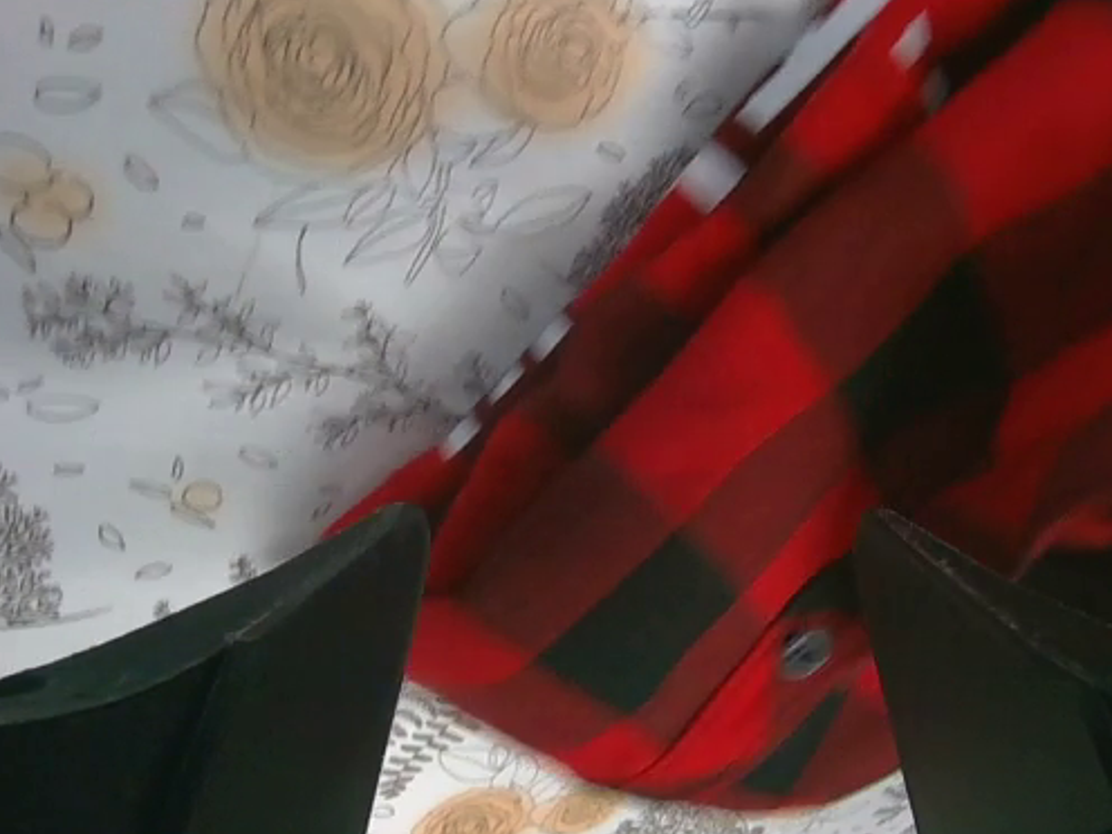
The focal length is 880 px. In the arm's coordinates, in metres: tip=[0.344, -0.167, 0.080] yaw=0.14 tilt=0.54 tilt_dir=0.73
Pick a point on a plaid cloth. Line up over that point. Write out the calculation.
Plaid cloth: at (1014, 140)
Spot straight below the gripper: (561, 424)
Gap right in the image ~ 0.087 m
Gap up in the image ~ 0.050 m
Image right, in the arm's axes = (cos(yaw), sin(yaw)) = (cos(0.14), sin(0.14)) = (0.990, 0.140)
Image up, in the arm's axes = (-sin(yaw), cos(yaw)) = (-0.140, 0.990)
Move = gap right * image right + gap up * image up = 0.087 * (0.990, 0.140) + 0.050 * (-0.140, 0.990) = (0.079, 0.062) m
Goal = tip + move = (0.344, -0.167) + (0.079, 0.062) = (0.423, -0.105) m
Distance to move = sqrt(0.079**2 + 0.062**2) = 0.100 m
Lined up to begin with (within 0.02 m)? 0.100 >= 0.02, so no
